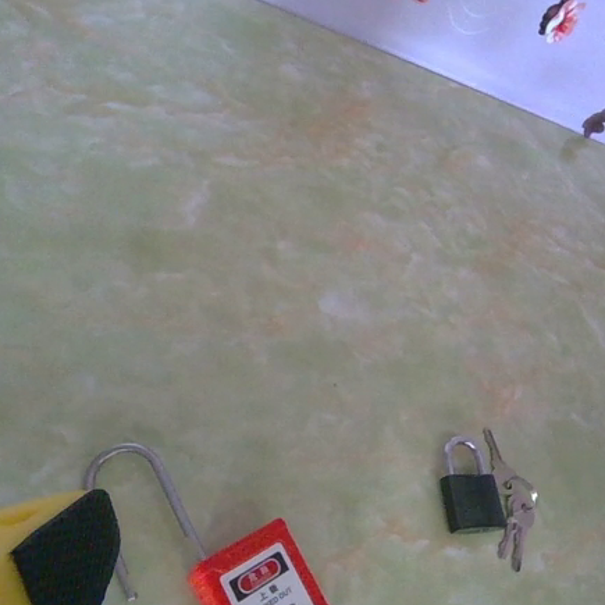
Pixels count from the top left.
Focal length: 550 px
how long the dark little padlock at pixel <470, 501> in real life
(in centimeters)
5.4
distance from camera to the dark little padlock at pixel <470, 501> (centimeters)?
28.0
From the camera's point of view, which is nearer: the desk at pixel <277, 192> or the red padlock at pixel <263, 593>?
red padlock
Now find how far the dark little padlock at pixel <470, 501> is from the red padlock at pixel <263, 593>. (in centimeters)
11.9
